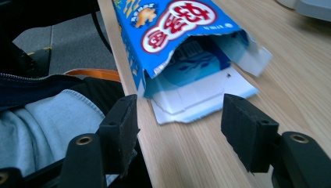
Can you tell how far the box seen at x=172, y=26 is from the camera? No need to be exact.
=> About 13 centimetres.
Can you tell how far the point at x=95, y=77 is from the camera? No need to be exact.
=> About 28 centimetres.
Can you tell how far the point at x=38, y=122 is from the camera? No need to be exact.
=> About 21 centimetres.
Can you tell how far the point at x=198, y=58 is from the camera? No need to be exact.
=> About 18 centimetres.
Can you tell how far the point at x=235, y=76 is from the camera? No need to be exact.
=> About 15 centimetres.
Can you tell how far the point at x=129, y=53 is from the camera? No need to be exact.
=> About 16 centimetres.
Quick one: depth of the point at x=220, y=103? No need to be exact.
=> Close to 14 centimetres.
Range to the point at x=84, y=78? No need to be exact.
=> About 29 centimetres from the camera.
